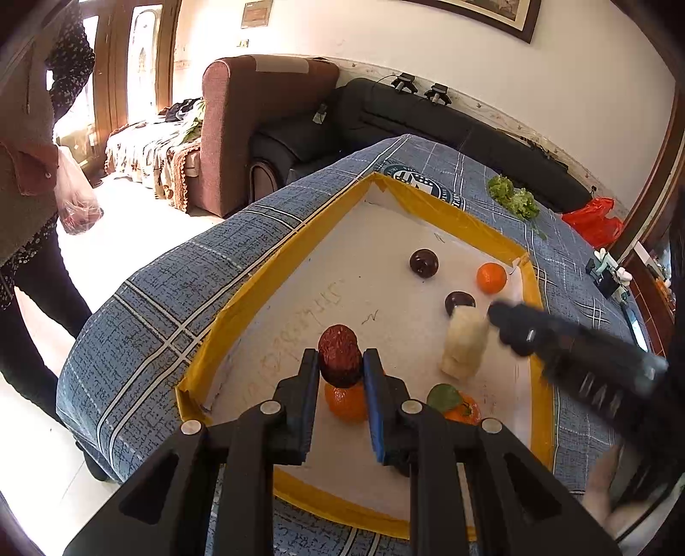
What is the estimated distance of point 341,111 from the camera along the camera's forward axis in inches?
53.37

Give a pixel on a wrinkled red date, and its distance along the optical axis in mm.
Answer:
(338, 349), 118 mm

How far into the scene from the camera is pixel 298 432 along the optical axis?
0.072 metres

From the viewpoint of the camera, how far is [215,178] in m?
1.183

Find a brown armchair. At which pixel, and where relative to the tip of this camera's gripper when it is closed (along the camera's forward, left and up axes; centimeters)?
(257, 128), offset (99.8, 43.2, 85.2)

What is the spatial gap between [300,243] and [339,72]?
6.258 feet

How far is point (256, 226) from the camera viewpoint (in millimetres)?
238

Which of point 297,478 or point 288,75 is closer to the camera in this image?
point 297,478

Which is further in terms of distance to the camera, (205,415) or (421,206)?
(421,206)

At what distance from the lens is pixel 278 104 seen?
1.125 meters

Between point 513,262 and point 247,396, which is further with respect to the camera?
point 513,262

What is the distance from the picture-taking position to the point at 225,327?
0.439 feet

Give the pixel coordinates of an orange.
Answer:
(347,402)

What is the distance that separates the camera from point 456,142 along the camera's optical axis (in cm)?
122.9

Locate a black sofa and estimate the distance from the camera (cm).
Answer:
(428, 120), 122.8 cm

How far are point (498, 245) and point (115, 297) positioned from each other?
0.412 meters

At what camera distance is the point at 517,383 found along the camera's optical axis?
188 mm

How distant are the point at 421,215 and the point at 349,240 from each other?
0.391ft

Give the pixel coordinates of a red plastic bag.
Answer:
[593,220]

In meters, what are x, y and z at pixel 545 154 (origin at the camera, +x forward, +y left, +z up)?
(1.125, -1.289, 0.841)

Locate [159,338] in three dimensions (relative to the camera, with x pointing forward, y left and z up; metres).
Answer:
(0.144, 0.122, -0.034)

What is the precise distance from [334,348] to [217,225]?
0.636ft
